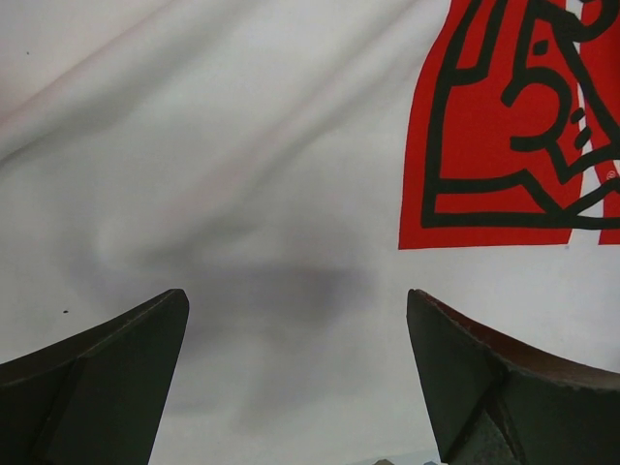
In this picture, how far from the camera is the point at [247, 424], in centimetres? about 19 cm
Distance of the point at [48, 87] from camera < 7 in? yes
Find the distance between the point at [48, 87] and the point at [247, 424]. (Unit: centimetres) about 17 cm
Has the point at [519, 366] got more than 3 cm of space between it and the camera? yes
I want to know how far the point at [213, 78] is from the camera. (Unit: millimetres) about 147 mm
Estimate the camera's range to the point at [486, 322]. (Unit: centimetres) about 21 cm
